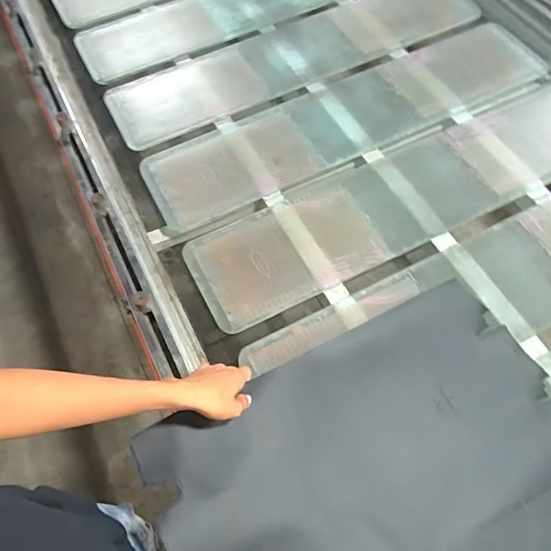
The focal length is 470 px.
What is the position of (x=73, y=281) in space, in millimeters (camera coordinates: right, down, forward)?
(-708, 24, 1571)

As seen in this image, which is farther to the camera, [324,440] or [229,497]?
[324,440]

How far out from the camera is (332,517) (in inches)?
25.00

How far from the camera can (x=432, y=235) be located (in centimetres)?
86.9

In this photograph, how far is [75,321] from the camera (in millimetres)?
1525

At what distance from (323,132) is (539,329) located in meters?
0.530

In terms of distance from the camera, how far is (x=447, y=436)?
27.67 inches

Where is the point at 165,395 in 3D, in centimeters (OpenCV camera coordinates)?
(-13.1, 14.0, 53.2)

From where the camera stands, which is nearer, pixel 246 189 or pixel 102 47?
pixel 246 189

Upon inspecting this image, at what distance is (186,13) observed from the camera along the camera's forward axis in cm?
113.5

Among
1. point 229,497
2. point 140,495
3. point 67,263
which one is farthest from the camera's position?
point 67,263

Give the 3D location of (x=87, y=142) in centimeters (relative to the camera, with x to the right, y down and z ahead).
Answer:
(-38.7, -26.8, 93.1)

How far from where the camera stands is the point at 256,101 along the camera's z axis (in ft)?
3.258

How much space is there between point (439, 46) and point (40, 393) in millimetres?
1109

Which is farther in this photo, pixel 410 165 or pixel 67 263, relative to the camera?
pixel 67 263

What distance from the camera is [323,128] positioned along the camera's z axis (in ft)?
3.175

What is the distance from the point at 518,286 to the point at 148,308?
0.617 metres

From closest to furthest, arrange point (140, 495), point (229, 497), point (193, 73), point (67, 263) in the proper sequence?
1. point (229, 497)
2. point (193, 73)
3. point (140, 495)
4. point (67, 263)

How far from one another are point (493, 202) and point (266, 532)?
2.266 feet

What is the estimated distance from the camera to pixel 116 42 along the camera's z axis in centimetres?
105.5

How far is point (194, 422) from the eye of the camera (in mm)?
631

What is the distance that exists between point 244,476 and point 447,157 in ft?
2.279

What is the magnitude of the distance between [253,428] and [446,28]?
3.488 feet
